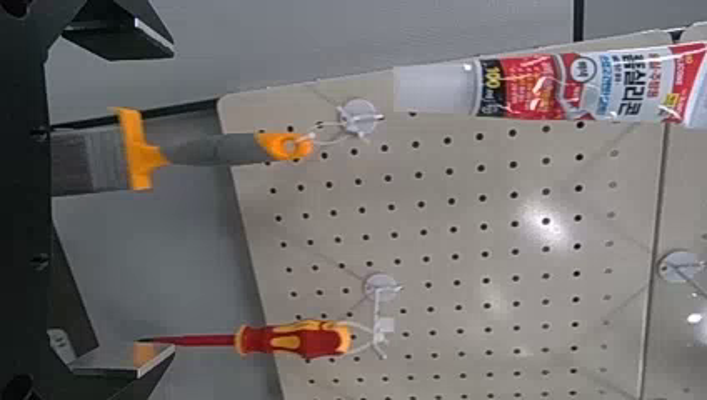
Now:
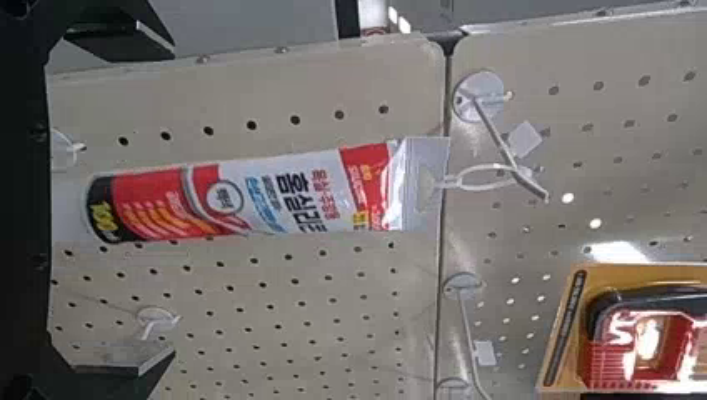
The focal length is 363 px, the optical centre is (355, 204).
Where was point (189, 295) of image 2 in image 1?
[416, 263]
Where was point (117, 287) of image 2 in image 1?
[358, 251]
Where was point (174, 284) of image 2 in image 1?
[406, 250]
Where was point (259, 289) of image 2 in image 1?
[481, 258]
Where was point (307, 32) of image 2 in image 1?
[548, 39]
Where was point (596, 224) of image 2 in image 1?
out of view
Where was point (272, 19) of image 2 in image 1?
[525, 30]
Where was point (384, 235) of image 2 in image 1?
[605, 202]
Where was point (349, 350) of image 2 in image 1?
[552, 342]
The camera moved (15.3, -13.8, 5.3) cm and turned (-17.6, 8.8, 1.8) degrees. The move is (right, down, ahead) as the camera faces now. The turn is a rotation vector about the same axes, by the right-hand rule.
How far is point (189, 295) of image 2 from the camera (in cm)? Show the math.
In image 1: (416, 263)
Lens distortion: small
With the camera's turn undone = (416, 263) rotated by (17.6, -8.8, -1.8) degrees = (359, 149)
Disparity in x = 359 - 189 = 170 px
Pixels from centre = 359 - 355 = 4 px
Depth = (focal length * move right - pixels from centre * move ahead) / disparity = (363 * 15.3 - 4 * 5.3) / 170 = (5553.9 - 21.2) / 170 = 5532.7 / 170 = 32.5 cm
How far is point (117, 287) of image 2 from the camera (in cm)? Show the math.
In image 1: (358, 251)
Lens distortion: small
With the camera's turn undone = (358, 251) rotated by (17.6, -8.8, -1.8) degrees = (301, 139)
Disparity in x = 301 - 117 = 184 px
Pixels from centre = 301 - 355 = -54 px
Depth = (focal length * move right - pixels from centre * move ahead) / disparity = (363 * 15.3 - (-54) * 5.3) / 184 = (5553.9 - (-286.2)) / 184 = 5840.1 / 184 = 31.7 cm
